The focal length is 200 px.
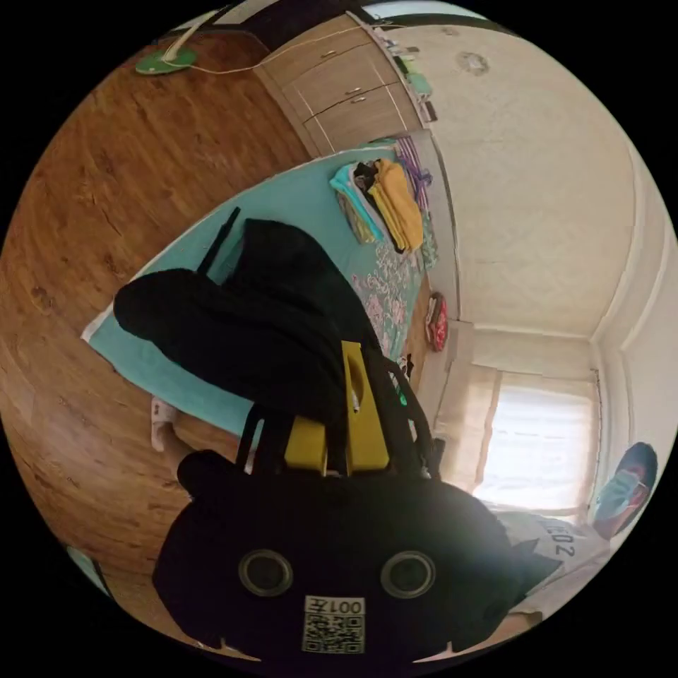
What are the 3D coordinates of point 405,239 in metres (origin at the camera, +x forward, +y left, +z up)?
(0.520, -0.184, 0.307)

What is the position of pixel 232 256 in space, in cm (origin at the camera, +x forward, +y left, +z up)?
(30.1, 19.4, 15.6)

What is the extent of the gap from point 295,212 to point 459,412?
2.03 meters

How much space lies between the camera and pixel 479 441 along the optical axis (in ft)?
4.78

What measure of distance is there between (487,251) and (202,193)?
2.05 meters

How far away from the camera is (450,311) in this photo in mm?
2169

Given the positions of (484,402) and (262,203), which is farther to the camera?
(484,402)

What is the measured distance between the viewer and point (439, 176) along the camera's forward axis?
1052 millimetres

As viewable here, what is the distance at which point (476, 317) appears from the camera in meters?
2.07

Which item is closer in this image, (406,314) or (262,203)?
(262,203)

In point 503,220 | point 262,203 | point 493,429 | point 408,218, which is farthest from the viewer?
point 493,429

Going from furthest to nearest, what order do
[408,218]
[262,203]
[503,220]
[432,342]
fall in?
1. [432,342]
2. [503,220]
3. [408,218]
4. [262,203]

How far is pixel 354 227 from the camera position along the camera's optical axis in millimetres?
616

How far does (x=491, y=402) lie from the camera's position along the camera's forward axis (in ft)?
5.25

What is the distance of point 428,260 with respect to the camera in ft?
4.71

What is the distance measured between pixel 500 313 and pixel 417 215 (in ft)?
6.80

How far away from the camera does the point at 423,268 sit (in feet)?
4.97

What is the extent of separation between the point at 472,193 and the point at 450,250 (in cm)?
58.0

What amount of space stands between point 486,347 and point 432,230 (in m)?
1.49

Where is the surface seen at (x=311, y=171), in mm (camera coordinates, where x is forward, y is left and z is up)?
(428, 87, 482)

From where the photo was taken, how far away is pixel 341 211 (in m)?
0.56

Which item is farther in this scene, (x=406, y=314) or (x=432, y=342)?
(x=432, y=342)

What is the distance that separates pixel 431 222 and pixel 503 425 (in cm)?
197.9
